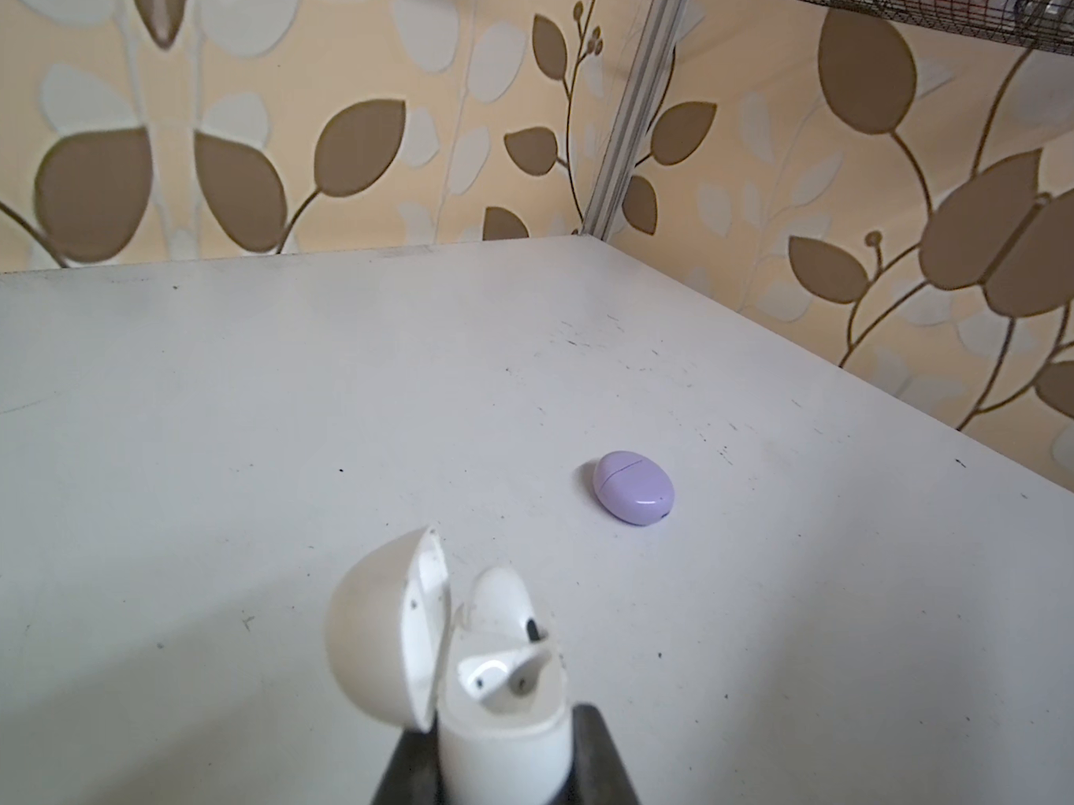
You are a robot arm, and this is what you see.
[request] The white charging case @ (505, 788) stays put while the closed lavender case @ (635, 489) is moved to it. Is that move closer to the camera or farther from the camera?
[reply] Closer.
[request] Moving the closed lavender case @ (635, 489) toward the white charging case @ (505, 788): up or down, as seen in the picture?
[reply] Down.
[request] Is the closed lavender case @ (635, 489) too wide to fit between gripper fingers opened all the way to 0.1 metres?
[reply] No.
